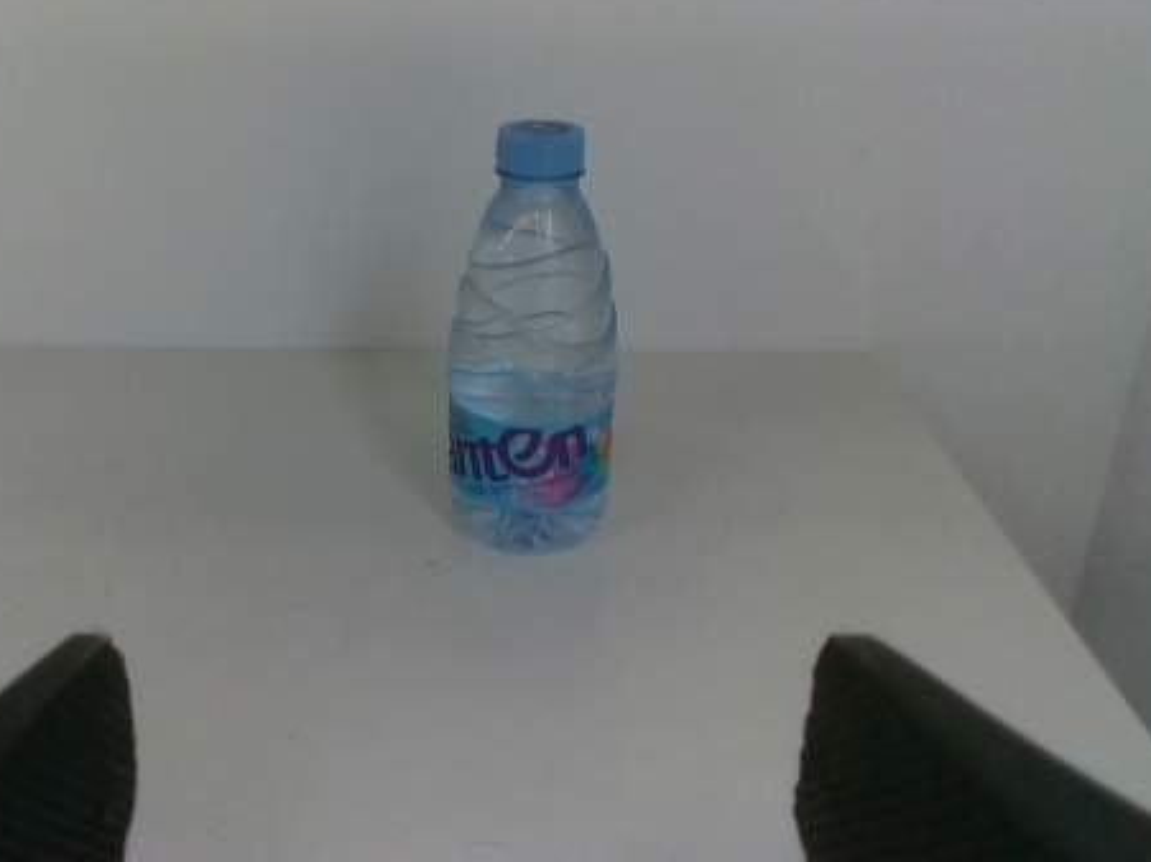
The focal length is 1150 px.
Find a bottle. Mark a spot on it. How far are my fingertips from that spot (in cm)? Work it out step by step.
Where the fingertips would meet: pixel (474, 710), depth ≈ 11.9 cm
Bottle: pixel (532, 327), depth ≈ 42.2 cm
Forward = object depth - fingertip depth = 42.2 - 11.9 = 30.3 cm
Right of the fingertips ≈ 3.8 cm
Down from the fingertips ≈ -5.9 cm
Straight-line distance = √(forward² + right² + down²) = √(30.3² + 3.8² + (-5.9)²) = 31.1 cm
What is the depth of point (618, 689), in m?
0.385
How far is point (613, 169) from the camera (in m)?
0.599
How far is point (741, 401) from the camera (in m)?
0.588
